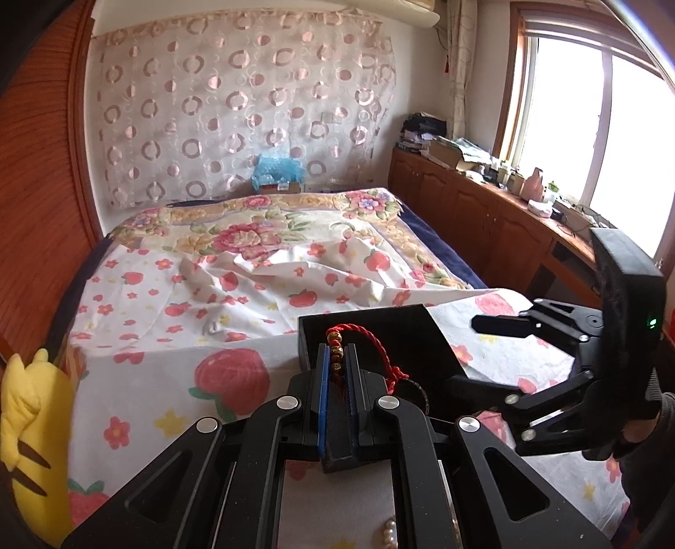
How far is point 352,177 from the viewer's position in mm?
2002

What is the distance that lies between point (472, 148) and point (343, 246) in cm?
135.2

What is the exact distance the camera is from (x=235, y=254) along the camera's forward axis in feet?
2.624

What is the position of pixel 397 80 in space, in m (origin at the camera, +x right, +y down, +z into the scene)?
(0.484, -1.663, 1.556)

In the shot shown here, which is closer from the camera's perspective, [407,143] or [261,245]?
[261,245]

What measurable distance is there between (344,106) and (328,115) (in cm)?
13.7

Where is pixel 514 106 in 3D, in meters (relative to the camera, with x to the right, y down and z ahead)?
(1.292, -1.314, 1.194)

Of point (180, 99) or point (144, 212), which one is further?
point (180, 99)

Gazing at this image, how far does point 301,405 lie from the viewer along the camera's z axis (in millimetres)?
76

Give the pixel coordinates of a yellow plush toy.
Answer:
[33,443]

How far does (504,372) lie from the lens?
258mm

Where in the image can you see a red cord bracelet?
[371, 341]

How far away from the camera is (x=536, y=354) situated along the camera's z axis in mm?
282

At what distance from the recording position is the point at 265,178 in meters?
1.713

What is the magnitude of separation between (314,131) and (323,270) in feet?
4.842

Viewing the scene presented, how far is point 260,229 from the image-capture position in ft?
3.328

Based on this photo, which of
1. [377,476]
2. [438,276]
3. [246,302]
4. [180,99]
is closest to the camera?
[377,476]

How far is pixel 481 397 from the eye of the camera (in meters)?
0.133

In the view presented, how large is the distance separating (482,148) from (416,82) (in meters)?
0.792
